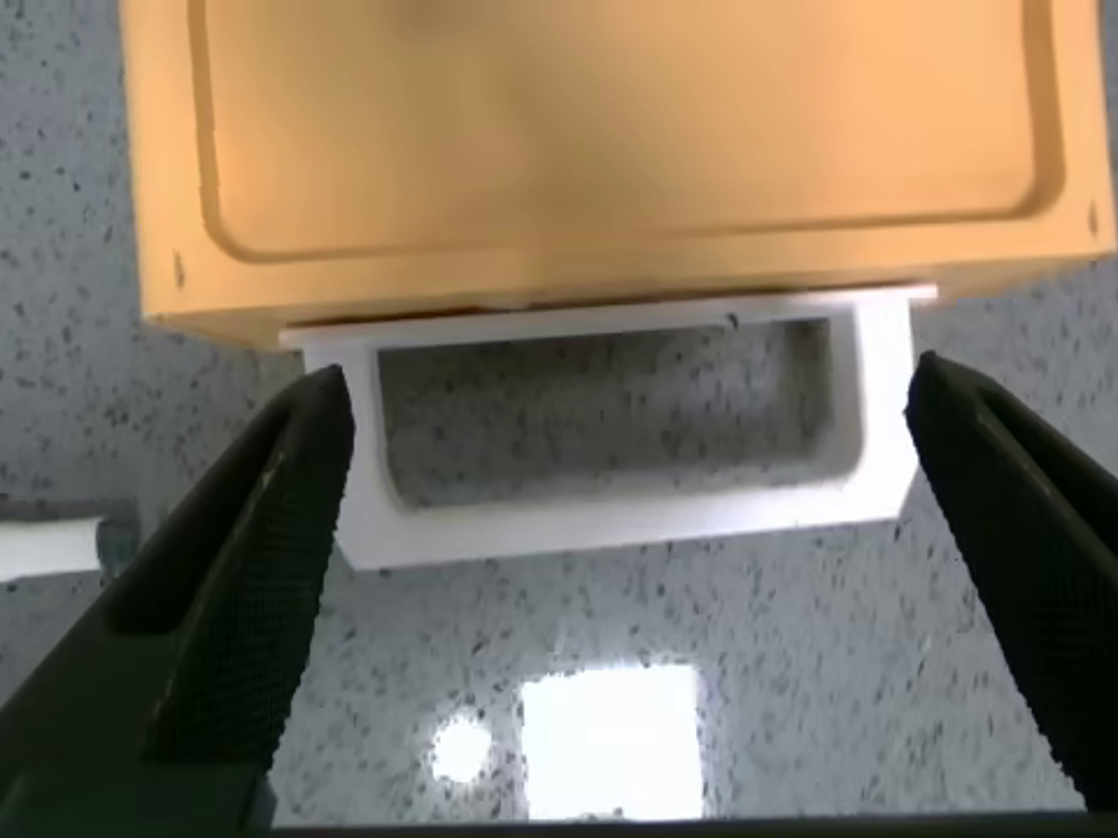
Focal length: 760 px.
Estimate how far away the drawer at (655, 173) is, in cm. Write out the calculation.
Real size ≈ 19.1 cm
Edge pixels: (133, 173), (1109, 173)
Size in pixels = 1109 - 133 = 976 px
Distance = focal length × real size / size in pixels = 760 × 19.1 / 976 = 14.9 cm
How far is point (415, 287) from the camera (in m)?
0.14
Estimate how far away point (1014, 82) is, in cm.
15.5
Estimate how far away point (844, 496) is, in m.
0.18
